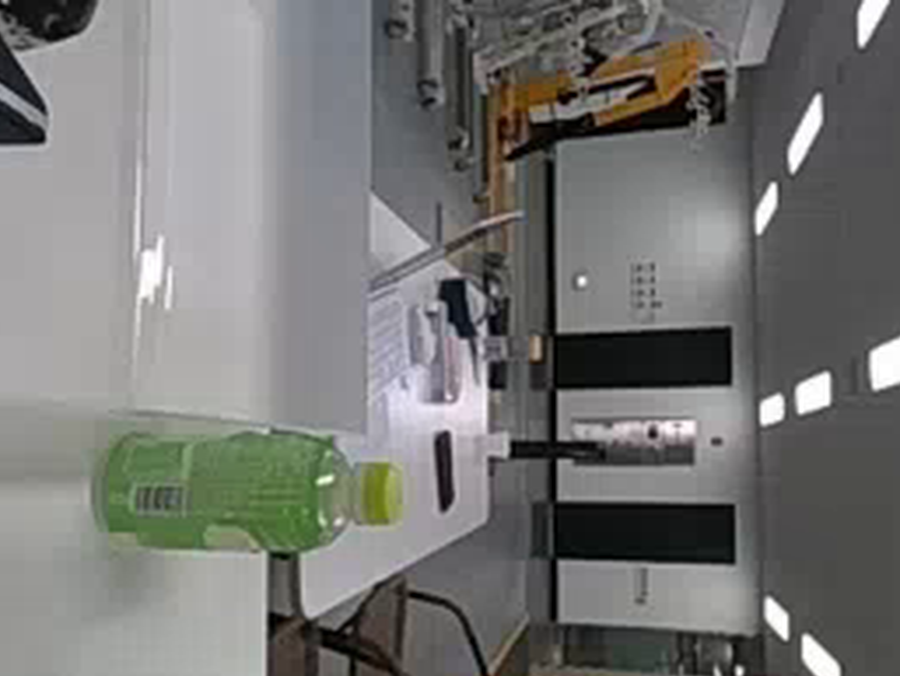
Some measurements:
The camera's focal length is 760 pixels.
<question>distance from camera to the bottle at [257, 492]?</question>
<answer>approx. 36.2 centimeters</answer>
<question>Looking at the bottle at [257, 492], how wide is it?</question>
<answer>approx. 5.5 centimeters</answer>
